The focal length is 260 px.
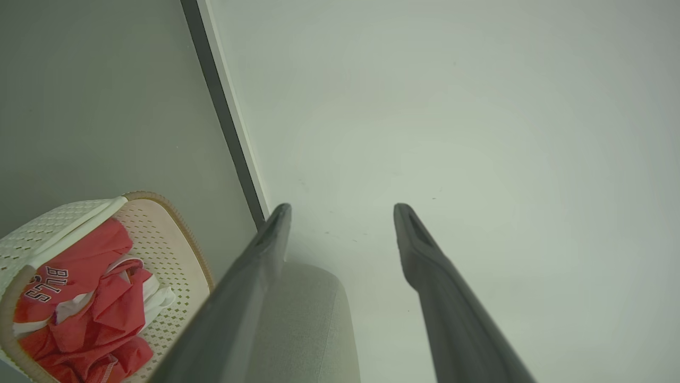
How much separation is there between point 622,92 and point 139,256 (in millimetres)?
968

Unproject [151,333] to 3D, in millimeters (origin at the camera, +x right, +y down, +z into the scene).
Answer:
(-337, 234, 443)

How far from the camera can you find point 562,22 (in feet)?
1.49

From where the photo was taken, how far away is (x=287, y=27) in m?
0.54

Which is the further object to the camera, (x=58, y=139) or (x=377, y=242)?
(x=377, y=242)

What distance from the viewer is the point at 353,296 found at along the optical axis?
37.92 inches

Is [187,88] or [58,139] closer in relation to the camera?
[58,139]

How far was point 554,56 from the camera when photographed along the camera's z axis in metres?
0.48

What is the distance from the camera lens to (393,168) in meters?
0.68

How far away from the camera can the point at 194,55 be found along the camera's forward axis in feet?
1.92

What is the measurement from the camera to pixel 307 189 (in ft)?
2.46

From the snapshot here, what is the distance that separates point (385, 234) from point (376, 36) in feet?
1.71

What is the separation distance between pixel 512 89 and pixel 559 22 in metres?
0.13

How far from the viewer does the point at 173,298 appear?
0.47 m

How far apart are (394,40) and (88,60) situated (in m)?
0.54

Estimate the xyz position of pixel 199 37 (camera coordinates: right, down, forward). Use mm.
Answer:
(-321, -375, 569)

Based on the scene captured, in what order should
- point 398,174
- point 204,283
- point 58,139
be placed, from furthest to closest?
point 398,174
point 204,283
point 58,139

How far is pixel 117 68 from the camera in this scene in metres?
0.41

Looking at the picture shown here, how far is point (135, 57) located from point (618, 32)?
0.89 metres

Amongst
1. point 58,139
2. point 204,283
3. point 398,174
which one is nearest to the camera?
point 58,139

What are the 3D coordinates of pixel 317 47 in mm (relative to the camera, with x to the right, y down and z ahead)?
(-50, -338, 556)

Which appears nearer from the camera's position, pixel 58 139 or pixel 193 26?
pixel 58 139

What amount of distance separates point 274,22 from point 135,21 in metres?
0.26
